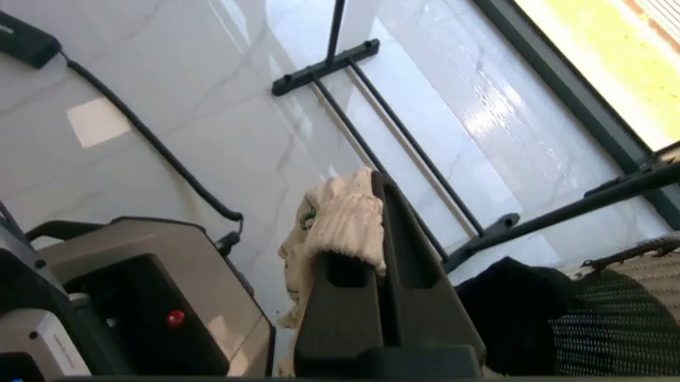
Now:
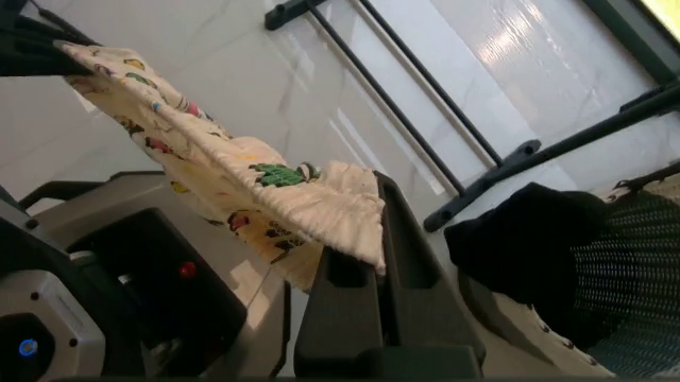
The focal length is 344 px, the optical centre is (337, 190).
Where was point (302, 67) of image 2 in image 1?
[302, 130]
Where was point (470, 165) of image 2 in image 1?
[453, 232]
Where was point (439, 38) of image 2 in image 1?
[429, 114]
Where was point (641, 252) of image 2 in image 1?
[613, 328]
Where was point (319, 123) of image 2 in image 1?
[314, 183]
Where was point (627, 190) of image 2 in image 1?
[592, 269]
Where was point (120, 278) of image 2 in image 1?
[108, 321]
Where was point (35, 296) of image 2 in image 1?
[33, 335]
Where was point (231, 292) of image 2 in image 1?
[215, 344]
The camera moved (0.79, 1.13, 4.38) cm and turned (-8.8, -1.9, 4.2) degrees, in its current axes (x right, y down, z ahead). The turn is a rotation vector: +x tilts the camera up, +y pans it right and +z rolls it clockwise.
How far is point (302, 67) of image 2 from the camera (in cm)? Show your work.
Same point in image 1: (302, 130)
Lens distortion: small
Without the rotation = (302, 130) rotated by (8.8, 1.9, -4.2) degrees = (306, 76)
Parallax in y = 76 - 67 = 9 px, too small to triangulate
Depth by eye ~ 89.1 cm
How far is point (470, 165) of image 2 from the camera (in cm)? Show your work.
Same point in image 1: (453, 232)
Lens distortion: small
Without the rotation = (453, 232) rotated by (8.8, 1.9, -4.2) degrees = (466, 170)
Parallax in y = 170 - 165 = 5 px, too small to triangulate
Depth by eye ~ 86.6 cm
